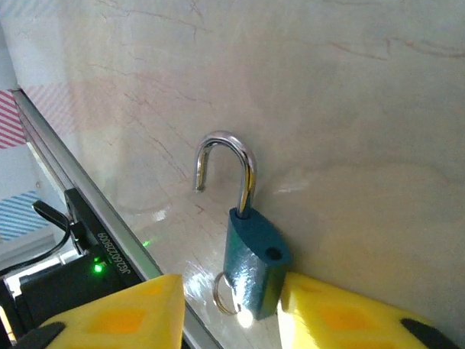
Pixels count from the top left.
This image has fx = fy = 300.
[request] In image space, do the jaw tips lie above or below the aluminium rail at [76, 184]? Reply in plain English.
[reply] In the shot, the jaw tips are below the aluminium rail at [76, 184].
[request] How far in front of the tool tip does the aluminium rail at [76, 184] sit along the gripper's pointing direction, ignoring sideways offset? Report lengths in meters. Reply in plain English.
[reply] The approach-axis offset between the TCP and the aluminium rail at [76, 184] is 0.172 m.
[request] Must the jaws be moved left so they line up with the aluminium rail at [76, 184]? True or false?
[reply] True.
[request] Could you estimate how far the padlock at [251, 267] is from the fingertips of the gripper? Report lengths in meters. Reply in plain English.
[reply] The padlock at [251, 267] lies roughly 0.014 m from the fingertips.
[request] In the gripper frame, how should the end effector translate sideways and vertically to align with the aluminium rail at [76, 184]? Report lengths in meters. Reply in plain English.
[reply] To center the aluminium rail at [76, 184] on the tool axis, the gripper moves 0.137 m to the left and 0.055 m down.
